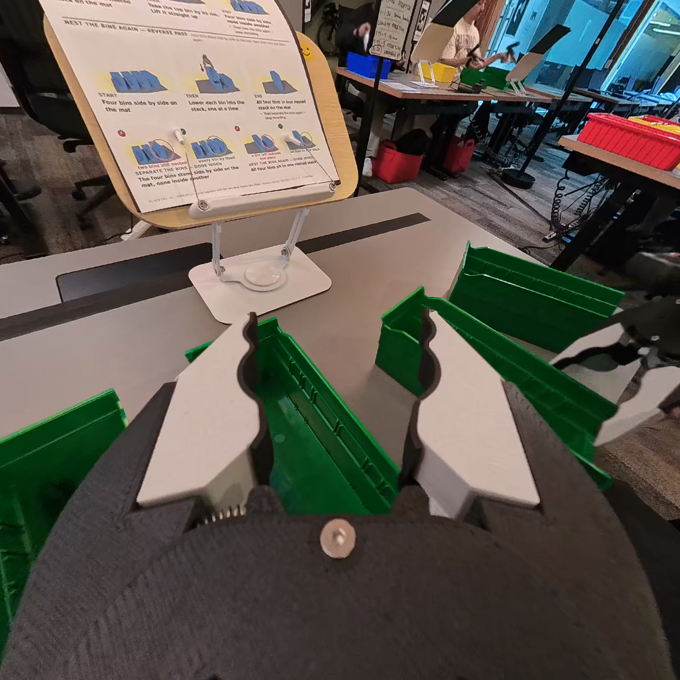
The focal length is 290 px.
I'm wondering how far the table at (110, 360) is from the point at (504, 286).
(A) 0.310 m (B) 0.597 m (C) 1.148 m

B

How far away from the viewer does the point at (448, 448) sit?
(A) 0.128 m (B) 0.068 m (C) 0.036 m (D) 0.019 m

B

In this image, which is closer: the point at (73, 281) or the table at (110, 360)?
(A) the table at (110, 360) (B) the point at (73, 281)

A

